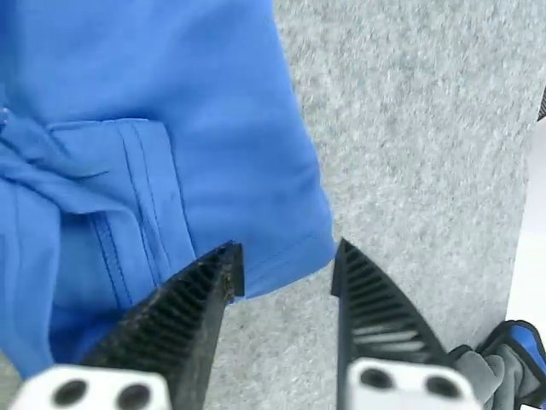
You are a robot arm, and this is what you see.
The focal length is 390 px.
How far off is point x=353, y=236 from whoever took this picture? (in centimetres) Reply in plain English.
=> The depth of point x=353, y=236 is 24.2 cm.
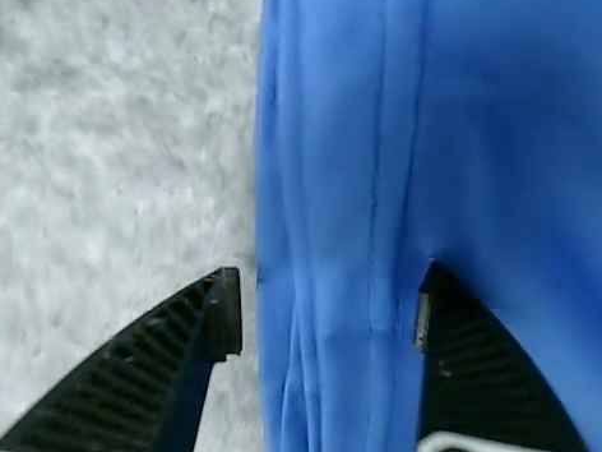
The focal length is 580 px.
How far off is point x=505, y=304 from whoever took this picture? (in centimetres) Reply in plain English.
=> The depth of point x=505, y=304 is 12.8 cm.
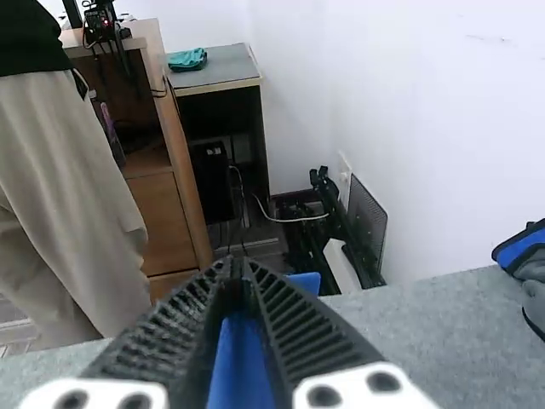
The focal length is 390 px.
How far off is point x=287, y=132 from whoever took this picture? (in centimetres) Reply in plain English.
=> The depth of point x=287, y=132 is 127.5 cm.
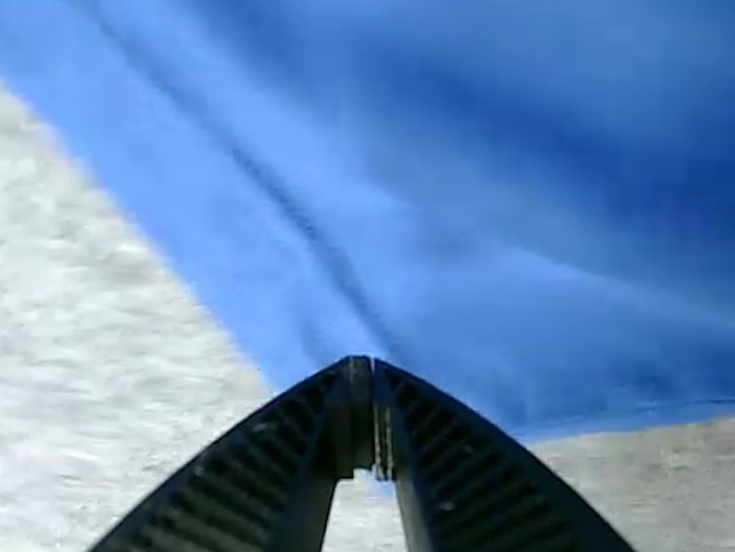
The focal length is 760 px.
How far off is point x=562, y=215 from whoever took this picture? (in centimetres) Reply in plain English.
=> The depth of point x=562, y=215 is 13.7 cm.
